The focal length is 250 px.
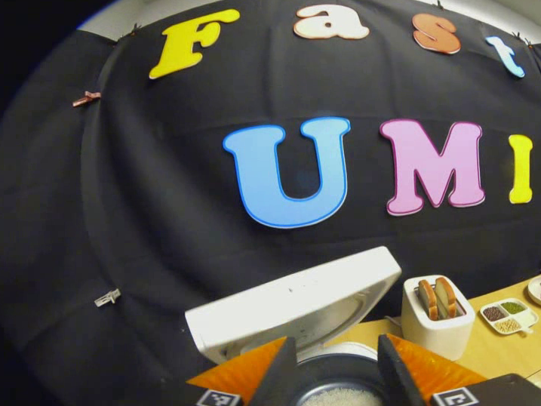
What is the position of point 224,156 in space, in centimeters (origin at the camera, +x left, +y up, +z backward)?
(12.3, 13.7, -61.6)

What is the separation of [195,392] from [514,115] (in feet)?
3.60

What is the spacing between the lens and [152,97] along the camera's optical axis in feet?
2.04

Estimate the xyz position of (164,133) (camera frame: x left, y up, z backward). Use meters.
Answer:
(0.315, 0.227, -0.628)

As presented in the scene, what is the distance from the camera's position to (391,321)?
55.0 cm

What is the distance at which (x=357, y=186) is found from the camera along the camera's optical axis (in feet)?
1.92

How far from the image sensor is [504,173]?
1.705 ft

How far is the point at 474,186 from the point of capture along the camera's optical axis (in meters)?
0.54

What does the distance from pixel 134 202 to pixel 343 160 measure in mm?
609

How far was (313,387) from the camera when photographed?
321 millimetres

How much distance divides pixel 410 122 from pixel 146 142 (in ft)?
2.45

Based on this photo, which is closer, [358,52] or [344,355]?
[344,355]

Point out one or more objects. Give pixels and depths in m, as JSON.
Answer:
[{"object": "divided dish", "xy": [508, 315], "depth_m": 0.341}, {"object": "toaster", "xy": [438, 315], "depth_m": 0.354}, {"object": "wooden table", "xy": [510, 350], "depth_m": 0.235}]

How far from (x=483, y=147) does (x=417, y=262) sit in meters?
0.48

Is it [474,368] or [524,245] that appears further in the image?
[524,245]

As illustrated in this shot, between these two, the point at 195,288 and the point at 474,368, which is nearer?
the point at 474,368

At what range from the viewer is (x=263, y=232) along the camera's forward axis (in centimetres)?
62.1

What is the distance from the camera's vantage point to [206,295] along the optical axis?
2.155ft
